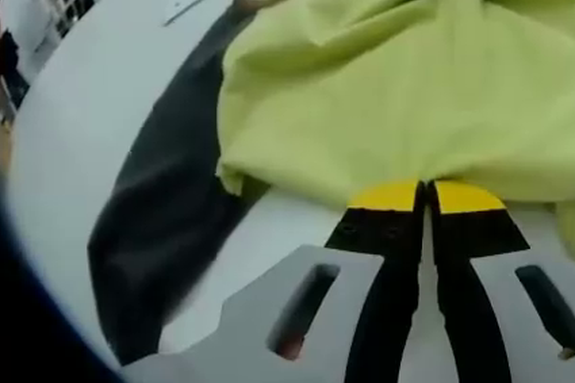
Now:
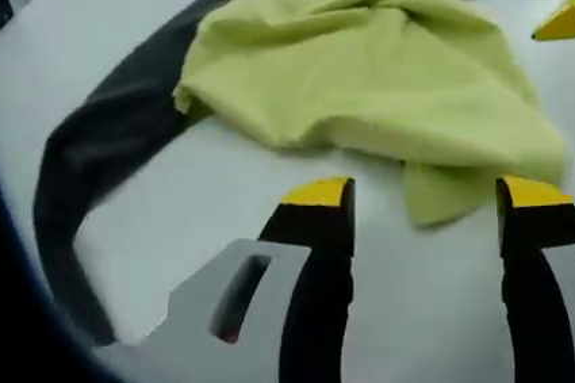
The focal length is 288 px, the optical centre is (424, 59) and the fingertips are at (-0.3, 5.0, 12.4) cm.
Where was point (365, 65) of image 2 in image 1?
[455, 74]
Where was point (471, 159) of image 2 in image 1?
out of view
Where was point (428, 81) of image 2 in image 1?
[538, 81]
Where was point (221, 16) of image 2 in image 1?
[249, 45]
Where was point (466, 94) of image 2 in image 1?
out of view
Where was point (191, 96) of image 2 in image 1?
[240, 174]
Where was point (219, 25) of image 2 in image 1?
[249, 57]
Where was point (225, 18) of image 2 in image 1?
[254, 46]
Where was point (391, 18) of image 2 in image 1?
[463, 4]
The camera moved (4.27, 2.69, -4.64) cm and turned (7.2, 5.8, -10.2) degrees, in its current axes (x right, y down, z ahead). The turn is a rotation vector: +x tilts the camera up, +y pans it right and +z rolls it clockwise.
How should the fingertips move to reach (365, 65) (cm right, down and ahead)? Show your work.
Match in image 1: (455, 74)
Lens distortion: small
With the camera's turn undone = (455, 74) rotated by (-7.2, -5.8, 10.2) degrees = (420, 113)
Shift in x = 420 - 365 = 55 px
Pixels from centre = 420 - 424 = -4 px
Depth = (focal length * move right - pixels from centre * move ahead) / shift = (288 * 4.27 - (-4) * (-4.64)) / 55 = (1229.76 - 18.56) / 55 = 1211.2 / 55 = 22.0 cm
Right of the camera = (x - centre x) * depth / focal length = (365 - 424) * 22.0 / 288 = -4.5 cm
Down from the camera = (y - centre y) * depth / focal length = (65 - 59) * 22.0 / 288 = 0.5 cm
From the fingertips = (right, down, depth) - fingertips = (-4.5, 0.5, 22.0) - (-0.3, 5.0, 12.4) = (-4.2, -4.5, 9.6) cm
If I closed now, would that point be between the fingertips? no
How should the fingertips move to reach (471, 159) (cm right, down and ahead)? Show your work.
Match in image 1: out of view, so can't triangulate
Estimated depth: about 13.9 cm
Right of the camera: about 2.4 cm
Down from the camera: about 5.0 cm
From the fingertips = (right, down, depth) - fingertips = (2.4, 5.0, 13.9) - (-0.3, 5.0, 12.4) = (2.7, 0.0, 1.5) cm
If I closed now, would that point be between the fingertips? maybe
